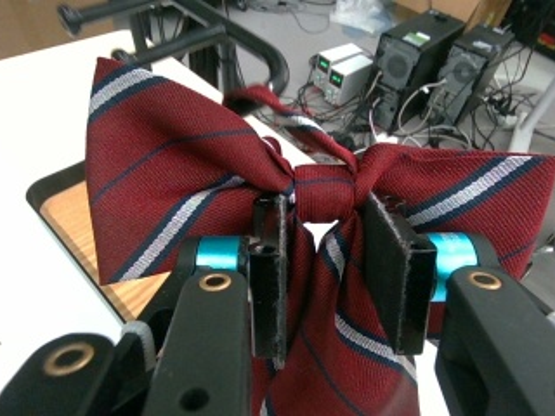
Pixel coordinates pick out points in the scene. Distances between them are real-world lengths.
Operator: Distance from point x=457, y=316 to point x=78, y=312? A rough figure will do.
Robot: About 27 centimetres.
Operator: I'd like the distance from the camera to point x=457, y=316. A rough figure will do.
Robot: It's roughly 7 centimetres from the lens.
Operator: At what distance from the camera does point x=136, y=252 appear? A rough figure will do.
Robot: Roughly 11 centimetres.
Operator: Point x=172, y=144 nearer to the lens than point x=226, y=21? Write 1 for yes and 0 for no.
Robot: 1
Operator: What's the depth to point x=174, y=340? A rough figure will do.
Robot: Looks like 5 centimetres.
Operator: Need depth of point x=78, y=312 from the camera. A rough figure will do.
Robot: Estimated at 27 centimetres.
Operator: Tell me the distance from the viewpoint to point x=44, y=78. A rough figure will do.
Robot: I'd say 44 centimetres.
